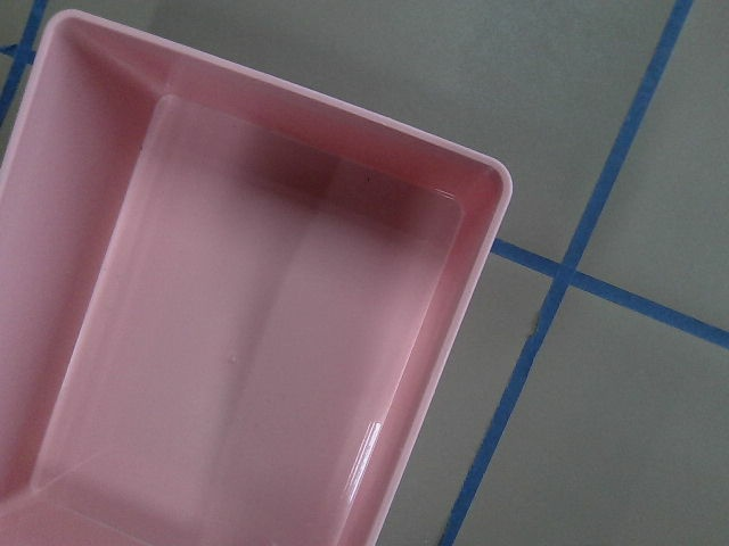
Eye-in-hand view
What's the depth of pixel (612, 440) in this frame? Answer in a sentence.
Looking through the camera, pixel (612, 440) is about 0.347m away.

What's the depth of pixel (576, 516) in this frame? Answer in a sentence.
Looking through the camera, pixel (576, 516) is about 0.350m away.

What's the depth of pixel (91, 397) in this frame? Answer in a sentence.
Looking through the camera, pixel (91, 397) is about 0.373m away.

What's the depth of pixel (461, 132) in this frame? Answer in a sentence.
Looking through the camera, pixel (461, 132) is about 0.347m away.

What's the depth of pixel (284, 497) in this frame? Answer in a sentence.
Looking through the camera, pixel (284, 497) is about 0.365m away.

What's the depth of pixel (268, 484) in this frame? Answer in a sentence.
Looking through the camera, pixel (268, 484) is about 0.365m away.

